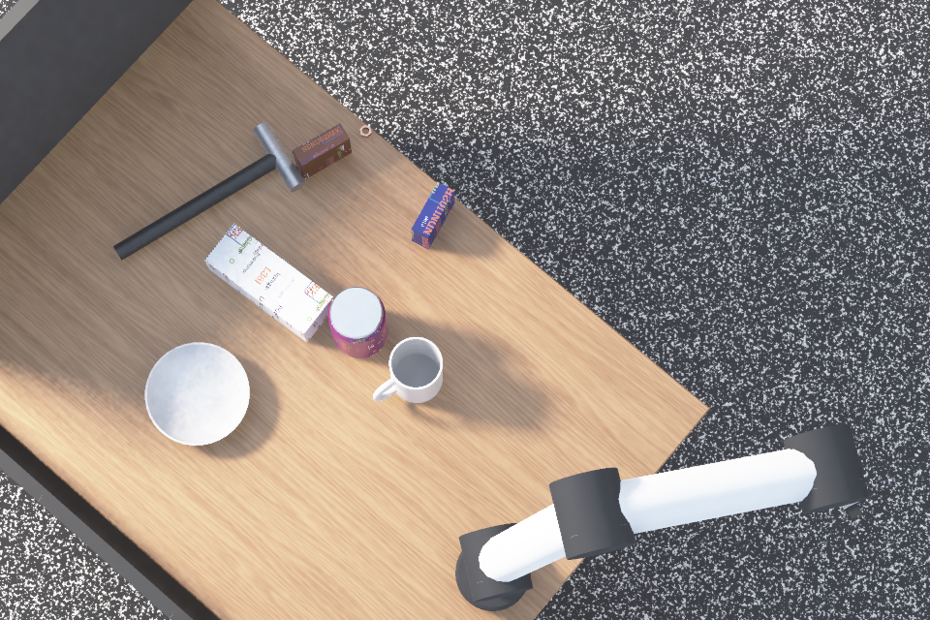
Measured from the camera, the farther of pixel x=543, y=616 and pixel x=305, y=162 is pixel x=543, y=616.
The direct distance between pixel x=477, y=493 and pixel x=541, y=321 works out to 1 foot.
The scene depth at the box seen at x=433, y=215 is 9 feet.
A string stretched from pixel x=543, y=616 to the bowl seen at x=197, y=393 would measure 3 feet.
Of pixel x=477, y=493 and pixel x=562, y=541, the one farther from the camera is pixel x=477, y=493.
The segment joining pixel x=617, y=424 and pixel x=562, y=541 has a length of 2 feet.
